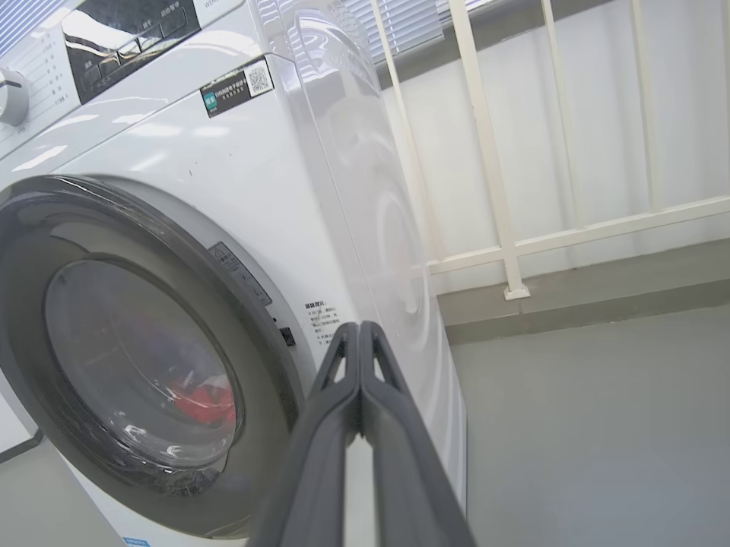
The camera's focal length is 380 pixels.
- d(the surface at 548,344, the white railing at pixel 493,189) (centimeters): 49
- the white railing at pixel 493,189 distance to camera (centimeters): 119
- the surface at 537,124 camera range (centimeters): 115
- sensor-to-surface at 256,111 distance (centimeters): 31
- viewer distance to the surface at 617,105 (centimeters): 108
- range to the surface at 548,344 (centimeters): 106
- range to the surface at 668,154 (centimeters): 107
